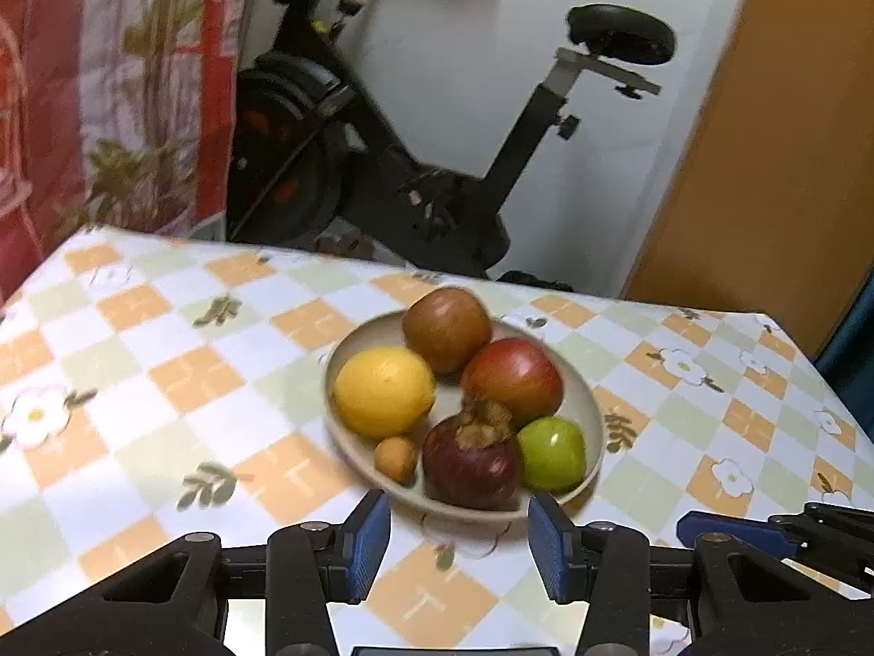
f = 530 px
How wide is the dark fruit at [472, 459], for grasping purposes? [centimeters] Leave out the unit.
5.3
Need the farther of the beige plate at [379, 332] and the dark fruit at [472, 459] from the camera.
beige plate
